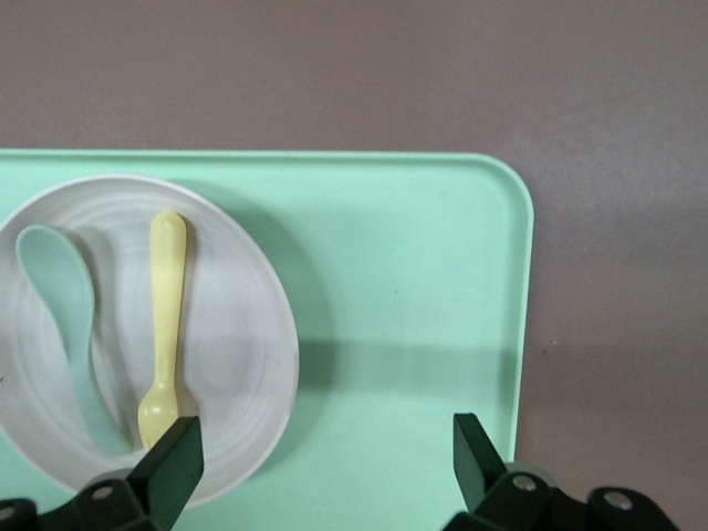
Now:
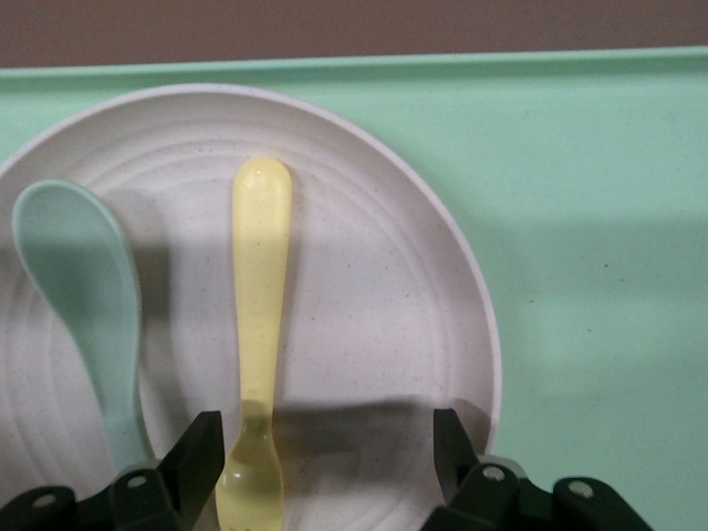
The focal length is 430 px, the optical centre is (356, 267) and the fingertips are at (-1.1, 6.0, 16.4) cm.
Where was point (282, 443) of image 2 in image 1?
[180, 386]
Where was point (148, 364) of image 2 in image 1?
[101, 335]
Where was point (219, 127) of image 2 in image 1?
[140, 193]
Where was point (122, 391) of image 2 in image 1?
[81, 352]
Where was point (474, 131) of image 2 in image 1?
[309, 197]
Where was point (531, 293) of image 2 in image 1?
[346, 308]
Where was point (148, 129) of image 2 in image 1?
[96, 193]
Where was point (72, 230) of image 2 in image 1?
[51, 256]
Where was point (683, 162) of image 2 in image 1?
[450, 224]
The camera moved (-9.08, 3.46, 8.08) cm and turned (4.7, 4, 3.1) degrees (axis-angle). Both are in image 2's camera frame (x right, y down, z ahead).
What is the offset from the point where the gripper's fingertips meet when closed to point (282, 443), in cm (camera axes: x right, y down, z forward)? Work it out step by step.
Match in image 1: (180, 386)
Lens distortion: small
With the camera's turn undone = (180, 386) rotated by (-4.7, -4, -3.1) degrees = (146, 440)
Shift in x = 146 − 282 = -136 px
Pixels from centre = 146 − 356 = -210 px
Depth = (focal length × move right − pixels from centre × move ahead) / shift = (430 × (-9.08) − (-210) × 8.08) / (-136) = (-3904.4 − (-1696.8)) / (-136) = -2207.6 / (-136) = 16.2 cm
Right of the camera = (x − centre x) × depth / focal length = (282 − 356) × 16.2 / 430 = -2.8 cm
Down from the camera = (y − centre y) × depth / focal length = (443 − 267) × 16.2 / 430 = 6.6 cm
Offset = (right, down, depth) − fingertips = (-2.8, 6.6, 16.2) − (-1.1, 6.0, 16.4) = (-1.7, 0.6, -0.2) cm
Would closing now pinch that exact spot? yes
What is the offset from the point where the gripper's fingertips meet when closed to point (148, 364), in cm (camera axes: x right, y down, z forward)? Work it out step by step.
Match in image 1: (101, 335)
Lens distortion: small
With the camera's turn undone = (101, 335) rotated by (-4.7, -4, -3.1) degrees = (59, 391)
Shift in x = 59 − 148 = -89 px
Pixels from centre = 59 − 356 = -297 px
Depth = (focal length × move right − pixels from centre × move ahead) / shift = (430 × (-9.08) − (-297) × 8.08) / (-89) = (-3904.4 − (-2399.76)) / (-89) = -1504.64 / (-89) = 16.9 cm
Right of the camera ≈ -8.3 cm
Down from the camera ≈ 3.9 cm
Offset = (right, down, depth) − fingertips = (-8.3, 3.9, 16.9) − (-1.1, 6.0, 16.4) = (-7.2, -2.1, 0.5) cm
Would closing now pinch that exact spot? no
